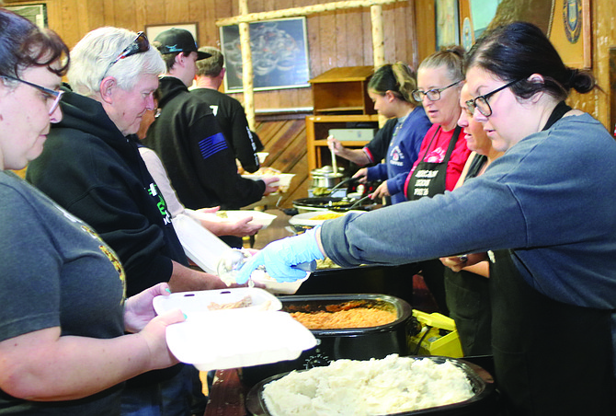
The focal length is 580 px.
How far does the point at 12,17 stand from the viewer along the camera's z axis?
1049mm

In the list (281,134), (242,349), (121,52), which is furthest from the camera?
(281,134)

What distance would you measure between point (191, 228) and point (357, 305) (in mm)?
688

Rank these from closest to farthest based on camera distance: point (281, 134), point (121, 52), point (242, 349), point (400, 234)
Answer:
1. point (242, 349)
2. point (400, 234)
3. point (121, 52)
4. point (281, 134)

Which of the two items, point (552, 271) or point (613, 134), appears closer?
point (552, 271)

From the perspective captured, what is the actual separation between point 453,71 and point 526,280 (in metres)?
1.78

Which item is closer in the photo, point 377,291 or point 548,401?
point 548,401

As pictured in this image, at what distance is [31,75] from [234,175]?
2.12 m

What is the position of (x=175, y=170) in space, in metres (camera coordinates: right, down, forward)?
(-0.72, -0.20, 3.13)

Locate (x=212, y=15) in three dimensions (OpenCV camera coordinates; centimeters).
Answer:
(-130, -263, 786)

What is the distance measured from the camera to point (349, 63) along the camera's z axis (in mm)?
7414

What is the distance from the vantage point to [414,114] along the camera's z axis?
378cm

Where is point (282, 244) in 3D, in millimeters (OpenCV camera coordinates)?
(-63, 91, 1434)

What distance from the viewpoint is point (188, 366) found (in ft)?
7.35

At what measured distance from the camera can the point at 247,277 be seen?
5.06ft

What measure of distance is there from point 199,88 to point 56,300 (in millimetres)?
2850

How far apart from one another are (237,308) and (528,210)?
2.15ft

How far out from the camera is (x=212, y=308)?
55.0 inches

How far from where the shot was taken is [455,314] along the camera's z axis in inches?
80.2

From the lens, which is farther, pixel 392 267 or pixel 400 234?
pixel 392 267

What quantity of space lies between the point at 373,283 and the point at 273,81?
5.93 meters

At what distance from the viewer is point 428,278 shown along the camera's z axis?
2.63m

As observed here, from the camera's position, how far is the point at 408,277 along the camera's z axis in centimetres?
232
